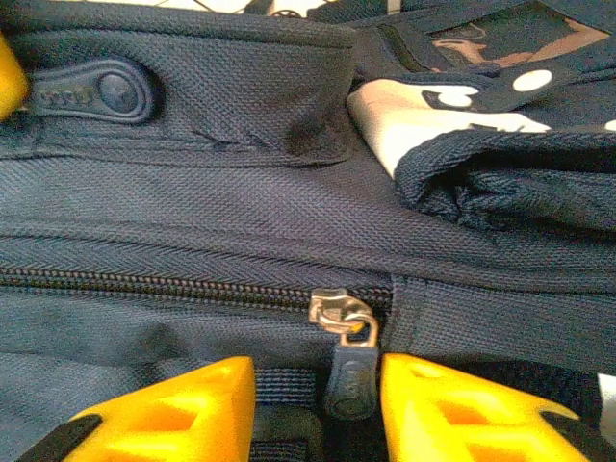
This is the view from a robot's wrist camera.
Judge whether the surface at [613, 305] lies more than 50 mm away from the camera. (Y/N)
Y
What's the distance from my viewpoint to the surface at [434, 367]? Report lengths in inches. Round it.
Roughly 3 in
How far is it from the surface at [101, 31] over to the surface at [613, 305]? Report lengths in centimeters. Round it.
Roughly 12 cm
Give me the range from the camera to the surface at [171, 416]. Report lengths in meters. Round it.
Roughly 0.07 m
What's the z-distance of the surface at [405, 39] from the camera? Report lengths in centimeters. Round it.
Roughly 25 cm
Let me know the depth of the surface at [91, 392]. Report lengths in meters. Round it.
Roughly 0.11 m
